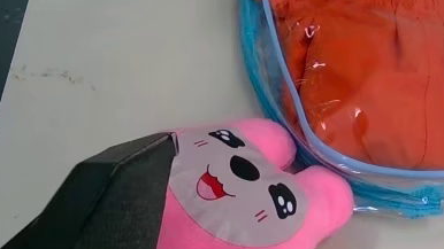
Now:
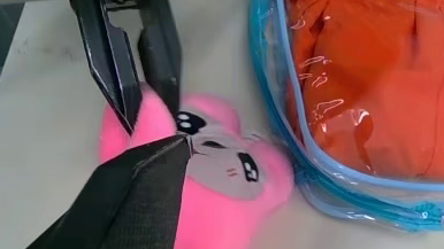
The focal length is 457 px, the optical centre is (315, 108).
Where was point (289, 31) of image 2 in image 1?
[281, 44]
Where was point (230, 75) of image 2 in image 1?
[228, 89]
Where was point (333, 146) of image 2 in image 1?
[334, 141]
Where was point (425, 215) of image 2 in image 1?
[425, 200]
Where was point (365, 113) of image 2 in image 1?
[359, 111]
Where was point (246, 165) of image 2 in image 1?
moved
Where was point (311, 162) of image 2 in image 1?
[314, 156]
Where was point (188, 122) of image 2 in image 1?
moved
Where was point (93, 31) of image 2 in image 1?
moved
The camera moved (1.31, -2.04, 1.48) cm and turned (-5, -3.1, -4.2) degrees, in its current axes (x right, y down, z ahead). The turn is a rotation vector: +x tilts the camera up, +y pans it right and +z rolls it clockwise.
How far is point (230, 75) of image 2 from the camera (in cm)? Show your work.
Match in image 1: (228, 89)
Lens distortion: small
Corrected for the turn = (228, 89) rotated by (5, 3.1, 4.2) degrees = (256, 44)
Disparity in y = 44 - 75 = -31 px
Pixels from centre = 44 - 108 = -64 px
Depth = (focal length · move down - pixels from centre · move ahead) / disparity = (457 · (-2.04) - (-64) · 1.48) / (-31) = (-932.28 - (-94.72)) / (-31) = -837.56 / (-31) = 27.0 cm
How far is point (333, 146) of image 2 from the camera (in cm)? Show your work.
Match in image 1: (334, 141)
Lens distortion: small
Corrected for the turn = (334, 141) rotated by (5, 3.1, 4.2) degrees = (358, 103)
Disparity in y = 103 - 146 = -43 px
Pixels from centre = 103 - 108 = -5 px
Depth = (focal length · move down - pixels from centre · move ahead) / disparity = (457 · (-2.04) - (-5) · 1.48) / (-43) = (-932.28 - (-7.4)) / (-43) = -924.88 / (-43) = 21.5 cm
